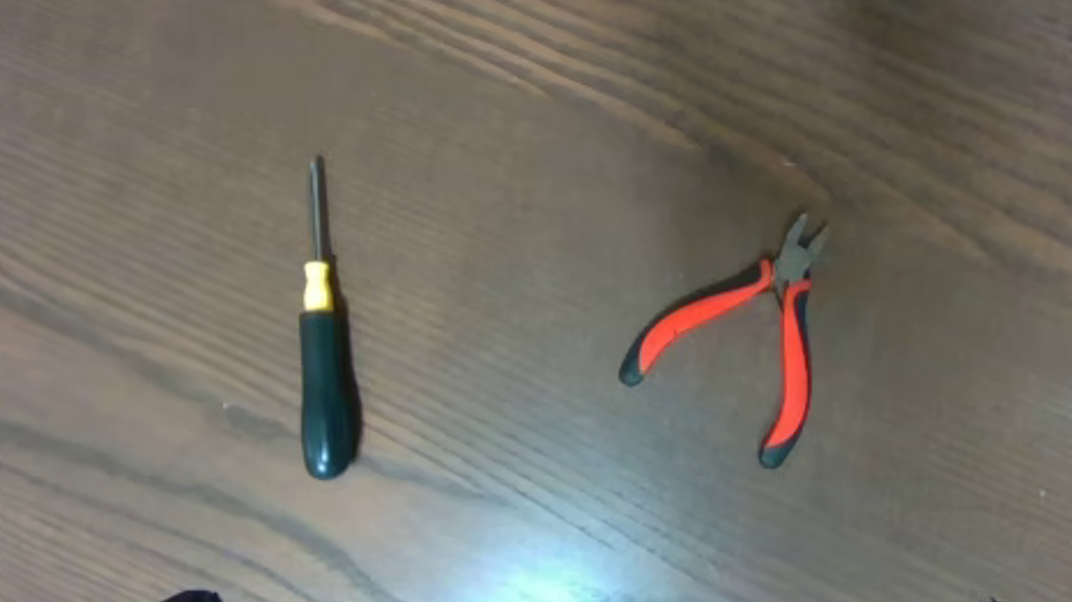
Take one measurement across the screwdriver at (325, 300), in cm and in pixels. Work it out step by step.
True size ≈ 15.2 cm
Edges: (323, 159), (329, 476)
Size in the image = √((329 - 323)² + (476 - 159)²) = 317 px
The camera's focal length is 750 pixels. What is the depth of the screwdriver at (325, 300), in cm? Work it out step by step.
Distance from the camera = focal length × true size / size in the image = 750 × 15.2 / 317 = 36.0 cm
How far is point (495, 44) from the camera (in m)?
0.35
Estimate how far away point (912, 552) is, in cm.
32.4
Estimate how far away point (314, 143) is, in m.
0.36
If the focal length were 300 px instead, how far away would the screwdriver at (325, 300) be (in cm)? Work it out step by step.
Distance from the camera = focal length × true size / size in the image = 300 × 15.2 / 317 = 14.4 cm
